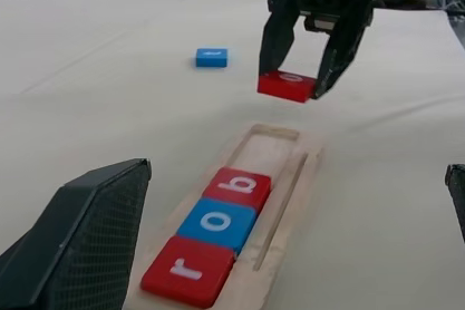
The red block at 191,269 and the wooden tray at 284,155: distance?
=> Best guess: 12.6 cm.
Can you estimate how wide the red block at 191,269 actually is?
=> That'd be about 3.3 cm.
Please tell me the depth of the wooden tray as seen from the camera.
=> Around 29.5 cm.
